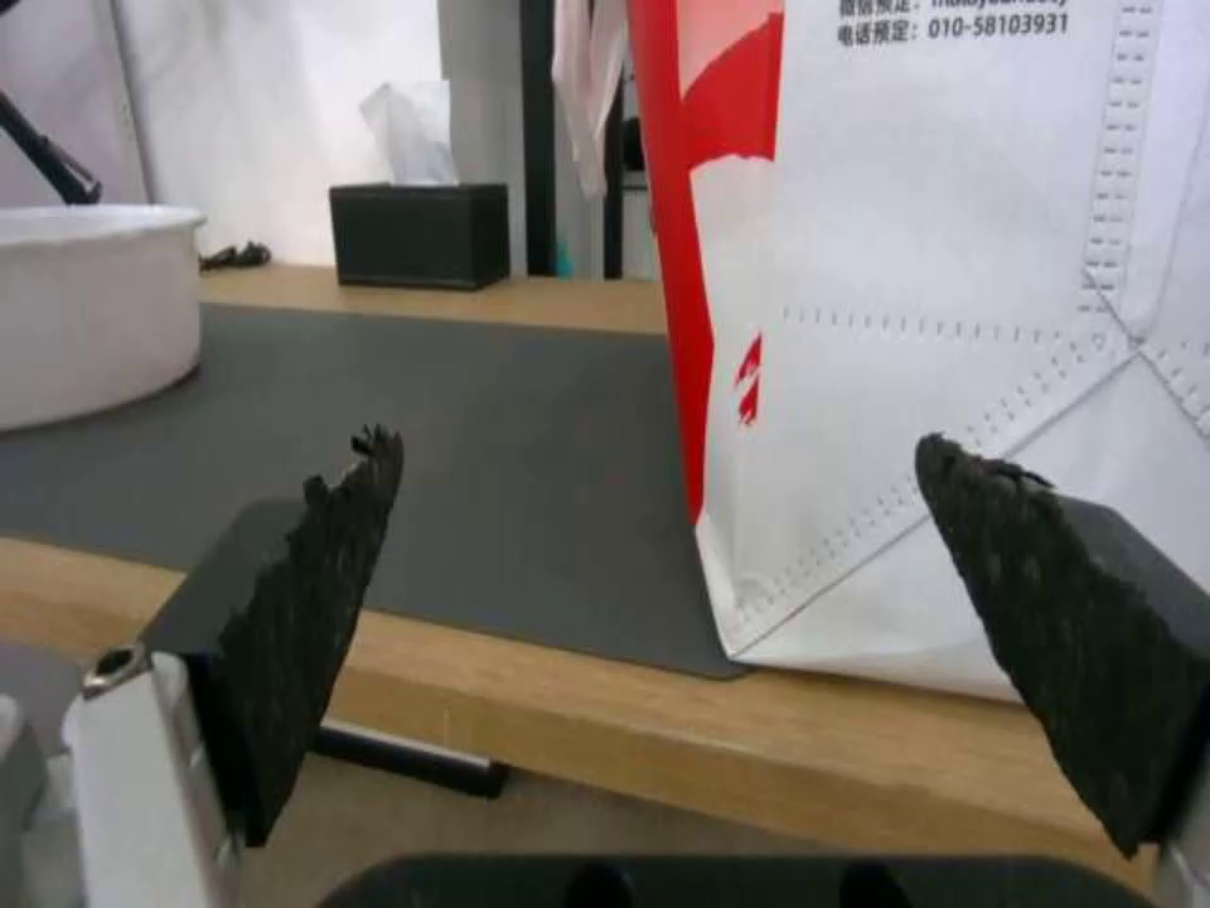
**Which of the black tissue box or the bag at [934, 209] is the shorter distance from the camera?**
bag

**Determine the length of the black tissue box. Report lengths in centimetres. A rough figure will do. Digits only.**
23

